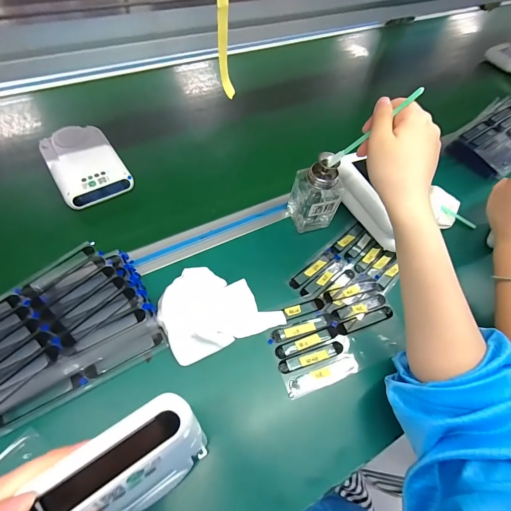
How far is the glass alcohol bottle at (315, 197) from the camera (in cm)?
41.1
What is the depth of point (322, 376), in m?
0.335
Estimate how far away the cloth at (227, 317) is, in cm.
36.1
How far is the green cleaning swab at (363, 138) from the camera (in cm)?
31.6
